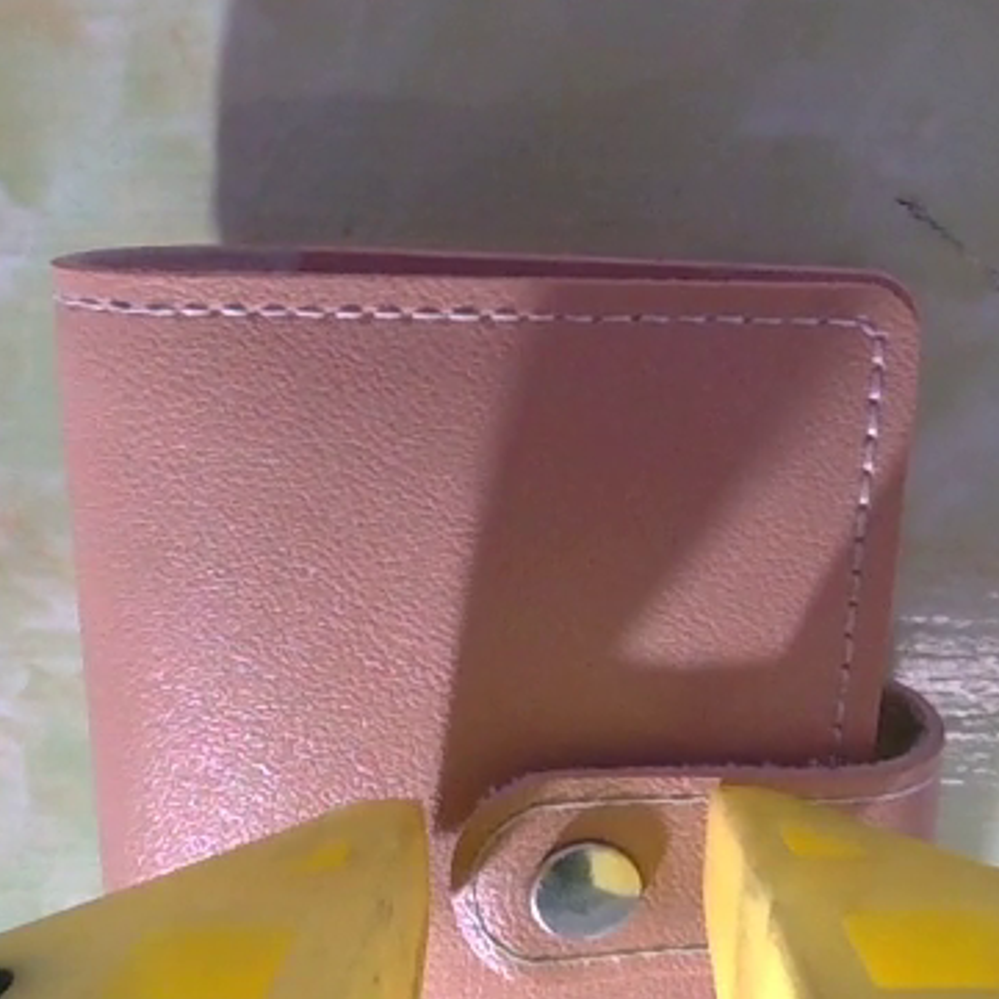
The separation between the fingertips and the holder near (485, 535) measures 2.9 cm.
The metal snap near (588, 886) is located 0.4 cm from the end effector's fingertips.
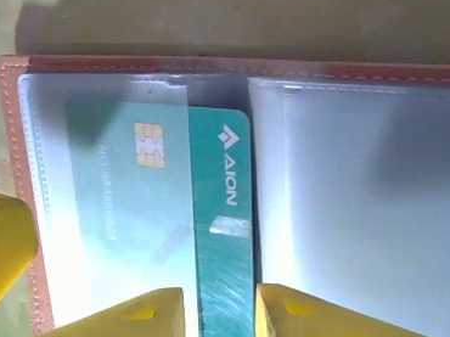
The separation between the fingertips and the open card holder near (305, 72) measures 5.2 cm.
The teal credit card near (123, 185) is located 4.5 cm from the end effector's fingertips.
